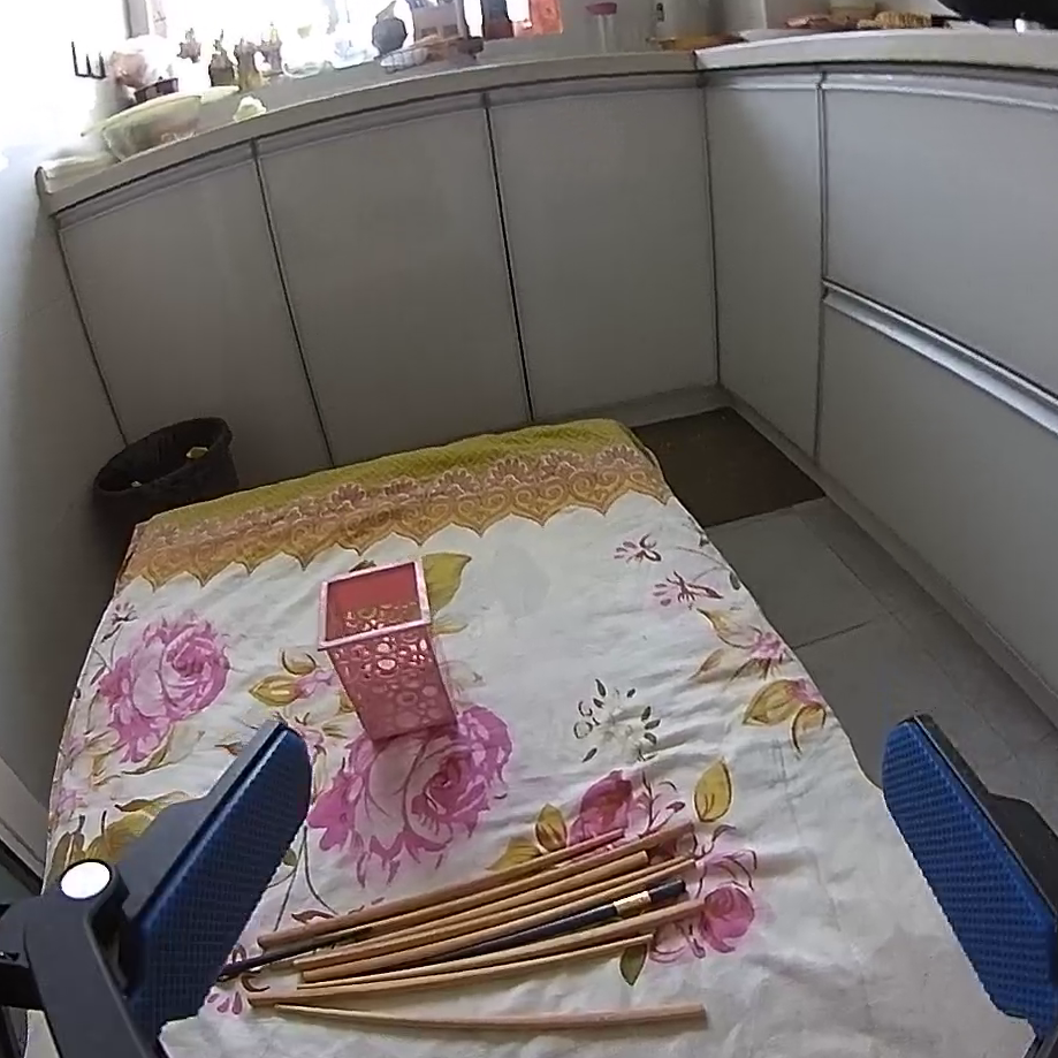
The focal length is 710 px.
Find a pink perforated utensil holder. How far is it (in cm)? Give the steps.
Pixel: (370, 599)
Opposite edges: (363, 570), (400, 733)
Size in the image = √((400 − 363)² + (733 − 570)²) = 167 px
Physical size ≈ 12.0 cm
Depth = focal length × physical size ÷ size in the image = 710 × 12.0 ÷ 167 = 51.0 cm
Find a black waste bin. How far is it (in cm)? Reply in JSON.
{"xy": [197, 470], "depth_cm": 95.8}
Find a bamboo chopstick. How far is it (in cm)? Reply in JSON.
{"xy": [600, 1020], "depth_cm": 30.1}
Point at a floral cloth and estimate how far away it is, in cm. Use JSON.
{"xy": [625, 693], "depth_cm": 50.1}
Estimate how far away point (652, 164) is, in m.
1.18
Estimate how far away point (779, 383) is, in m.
1.21
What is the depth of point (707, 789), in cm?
42.5
